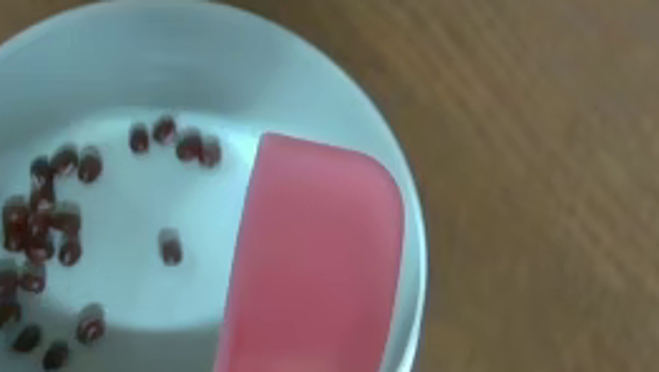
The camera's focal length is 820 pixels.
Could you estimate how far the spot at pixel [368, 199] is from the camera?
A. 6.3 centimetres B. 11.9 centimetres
B
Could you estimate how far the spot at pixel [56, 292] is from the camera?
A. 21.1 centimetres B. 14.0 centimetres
A
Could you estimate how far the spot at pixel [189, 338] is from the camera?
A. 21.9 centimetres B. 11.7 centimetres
A
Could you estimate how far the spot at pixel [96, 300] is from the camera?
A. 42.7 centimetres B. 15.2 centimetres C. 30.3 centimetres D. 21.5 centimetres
D
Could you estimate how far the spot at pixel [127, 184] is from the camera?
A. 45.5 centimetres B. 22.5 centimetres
B
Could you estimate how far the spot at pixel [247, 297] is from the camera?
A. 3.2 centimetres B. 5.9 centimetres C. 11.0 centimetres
C
